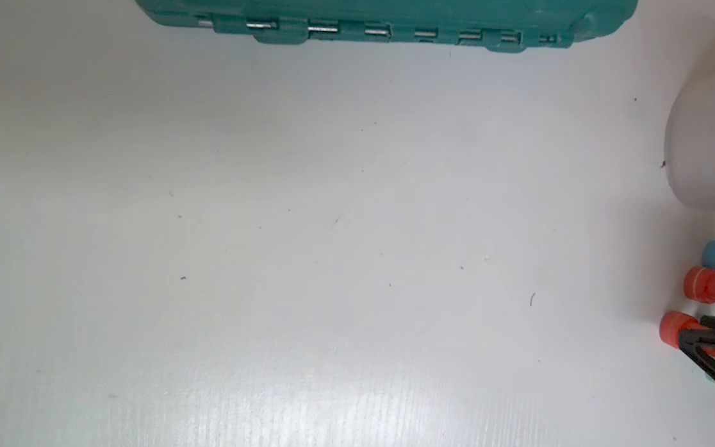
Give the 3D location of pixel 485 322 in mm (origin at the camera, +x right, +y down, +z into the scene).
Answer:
(79, 57, 256)

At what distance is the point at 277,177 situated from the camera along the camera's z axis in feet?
0.688

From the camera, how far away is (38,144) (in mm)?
179

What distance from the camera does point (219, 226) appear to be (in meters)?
0.203

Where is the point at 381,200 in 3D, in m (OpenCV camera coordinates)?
(0.014, -0.011, 0.228)

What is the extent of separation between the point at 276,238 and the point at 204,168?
0.143 feet

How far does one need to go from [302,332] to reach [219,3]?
140mm

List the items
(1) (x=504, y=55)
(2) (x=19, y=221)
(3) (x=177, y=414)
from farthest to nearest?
(1) (x=504, y=55) > (3) (x=177, y=414) > (2) (x=19, y=221)

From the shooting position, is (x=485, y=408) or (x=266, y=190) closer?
(x=266, y=190)

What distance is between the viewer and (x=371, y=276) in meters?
0.229

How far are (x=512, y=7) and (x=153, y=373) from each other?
223 mm

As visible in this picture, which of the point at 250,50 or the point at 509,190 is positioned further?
the point at 509,190

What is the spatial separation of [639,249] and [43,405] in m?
0.358

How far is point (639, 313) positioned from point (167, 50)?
1.116 feet

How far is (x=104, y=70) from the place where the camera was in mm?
184

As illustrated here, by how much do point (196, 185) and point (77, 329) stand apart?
0.239 feet

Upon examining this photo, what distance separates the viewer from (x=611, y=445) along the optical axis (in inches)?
12.00

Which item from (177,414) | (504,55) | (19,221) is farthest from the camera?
(504,55)

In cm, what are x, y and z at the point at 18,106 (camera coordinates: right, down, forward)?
(-12.8, -4.1, 17.6)

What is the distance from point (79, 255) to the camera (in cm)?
18.6

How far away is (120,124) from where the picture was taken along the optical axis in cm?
18.8

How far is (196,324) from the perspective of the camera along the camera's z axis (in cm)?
20.2

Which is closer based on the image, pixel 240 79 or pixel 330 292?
pixel 240 79
